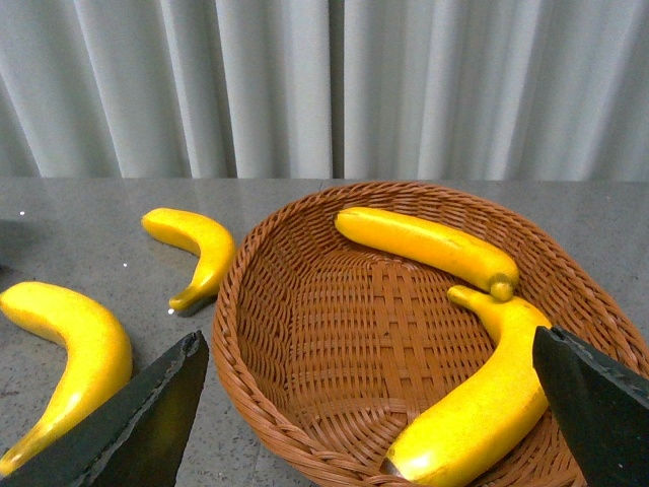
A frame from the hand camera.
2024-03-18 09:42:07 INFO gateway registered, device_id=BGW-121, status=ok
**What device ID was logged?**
The logged device ID is BGW-121.

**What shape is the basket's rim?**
The basket's rim is rounded, like an oval.

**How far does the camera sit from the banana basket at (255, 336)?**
Roughly 10.9 in

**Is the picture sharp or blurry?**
The picture is mostly sharp, with the bananas and the weave clearly visible.

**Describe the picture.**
Yellow bananas lie in a brown woven basket and on a grey speckled surface, with a pale curtain behind and dark gripper fingers at the edges.

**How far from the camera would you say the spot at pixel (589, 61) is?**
Roughly 21.9 in

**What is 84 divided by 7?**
84 divided by 7 is 12.

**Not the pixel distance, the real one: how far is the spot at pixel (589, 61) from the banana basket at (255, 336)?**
Roughly 23.4 in

